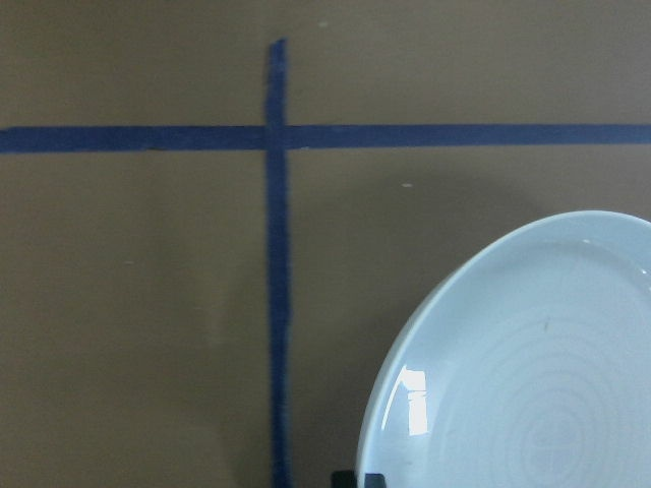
How far would I have to move to get from the spot at (215,251) to the spot at (638,37) in a straight line in mm? Tell me briefly.
Answer:
approx 235 mm
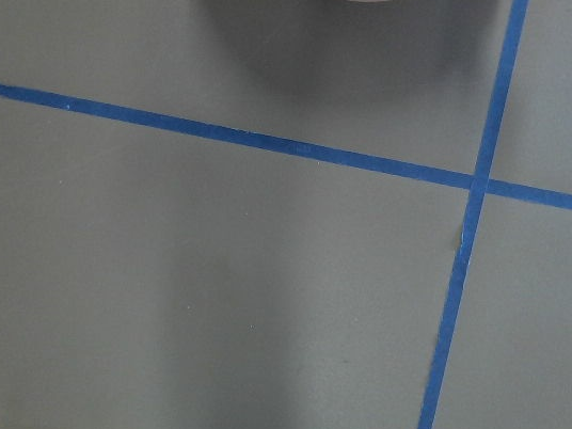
How far would I have to move to get from the spot at (555,114) to the spot at (395,49) in a straight line in mm? Tell me briefly.
Answer:
approx 116 mm
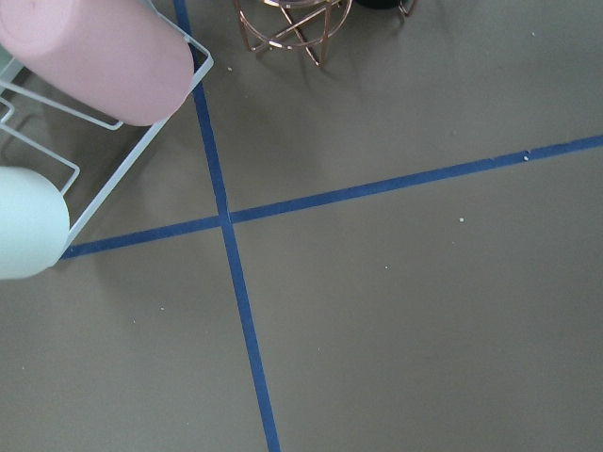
How far would I have to move to get from the spot at (480,311) to the spot at (365,193) in a straight line in mm? Tell me briefly.
Answer:
approx 138 mm
